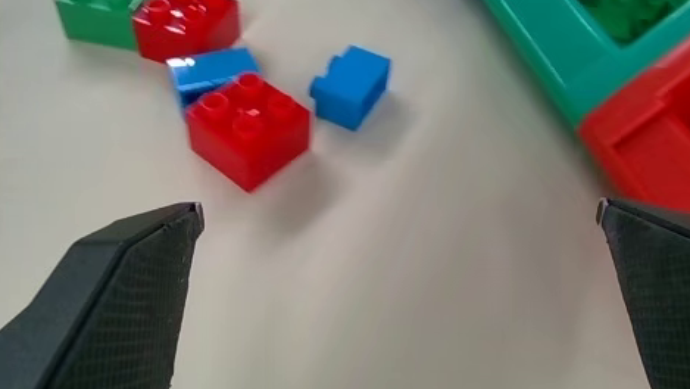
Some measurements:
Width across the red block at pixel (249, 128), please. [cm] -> 3.7 centimetres
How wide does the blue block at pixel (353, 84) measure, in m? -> 0.023 metres
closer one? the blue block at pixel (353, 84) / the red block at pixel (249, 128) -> the red block
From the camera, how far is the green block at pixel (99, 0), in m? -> 0.235 metres
